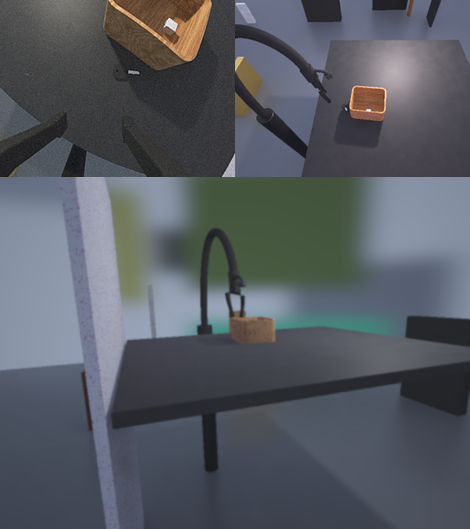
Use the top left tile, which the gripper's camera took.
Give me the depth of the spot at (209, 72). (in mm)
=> 262
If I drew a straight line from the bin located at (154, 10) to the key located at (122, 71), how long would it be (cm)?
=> 15.2
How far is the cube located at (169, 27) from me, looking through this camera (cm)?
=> 21.5
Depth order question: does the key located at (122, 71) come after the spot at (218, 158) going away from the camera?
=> nope
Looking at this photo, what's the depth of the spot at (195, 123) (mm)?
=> 254
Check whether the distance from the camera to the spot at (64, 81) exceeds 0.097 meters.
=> yep
